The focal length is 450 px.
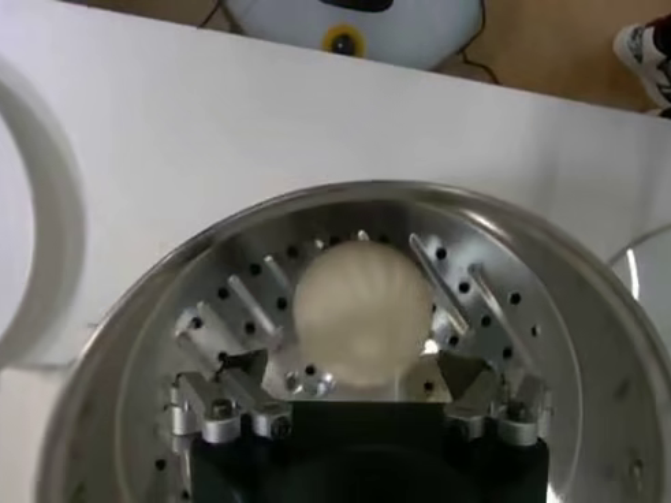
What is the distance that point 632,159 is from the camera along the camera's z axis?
1.398 ft

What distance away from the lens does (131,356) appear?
9.55 inches

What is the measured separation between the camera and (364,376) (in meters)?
0.228

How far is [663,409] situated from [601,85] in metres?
1.253

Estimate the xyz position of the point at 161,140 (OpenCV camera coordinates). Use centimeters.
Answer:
(-14.8, -9.5, 38.0)

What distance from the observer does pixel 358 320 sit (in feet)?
0.722

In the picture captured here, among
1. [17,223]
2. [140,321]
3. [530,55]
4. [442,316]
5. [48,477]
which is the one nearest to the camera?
[48,477]

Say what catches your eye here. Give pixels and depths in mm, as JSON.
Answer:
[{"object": "smooth cream-white baozi", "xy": [362, 317], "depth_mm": 220}]

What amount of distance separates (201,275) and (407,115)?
245mm

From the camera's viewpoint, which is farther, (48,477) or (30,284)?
(30,284)

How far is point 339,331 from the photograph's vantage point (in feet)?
0.728

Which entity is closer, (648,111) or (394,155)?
(394,155)

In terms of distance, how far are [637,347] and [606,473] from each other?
4.08 inches

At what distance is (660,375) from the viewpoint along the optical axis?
20.9cm

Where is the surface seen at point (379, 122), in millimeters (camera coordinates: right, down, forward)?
(39, -115, 399)

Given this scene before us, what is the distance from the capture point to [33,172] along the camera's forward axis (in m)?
0.372

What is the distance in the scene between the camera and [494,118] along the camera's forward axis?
1.343 feet

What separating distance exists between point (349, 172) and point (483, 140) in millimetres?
127
